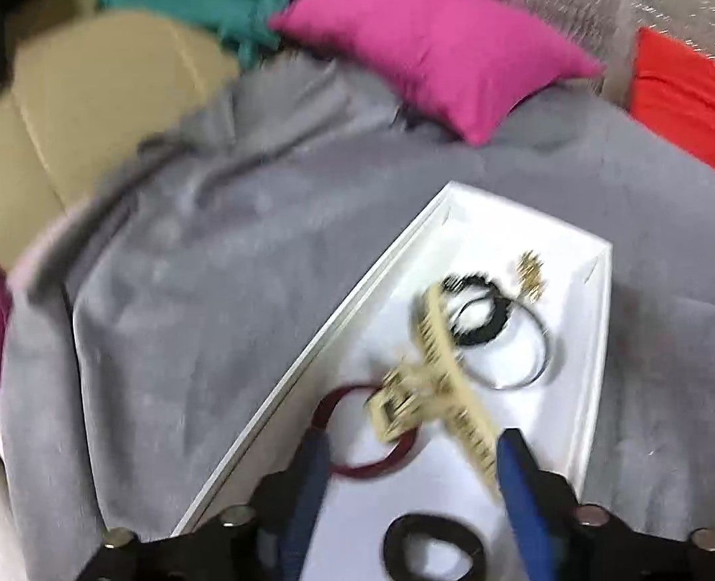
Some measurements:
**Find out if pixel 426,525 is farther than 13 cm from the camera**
Yes.

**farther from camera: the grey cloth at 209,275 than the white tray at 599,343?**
Yes.

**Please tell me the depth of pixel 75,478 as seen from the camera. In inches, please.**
7.2

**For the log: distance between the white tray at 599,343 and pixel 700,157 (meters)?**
0.763

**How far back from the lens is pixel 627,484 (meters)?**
0.170

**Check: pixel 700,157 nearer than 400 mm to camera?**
No.

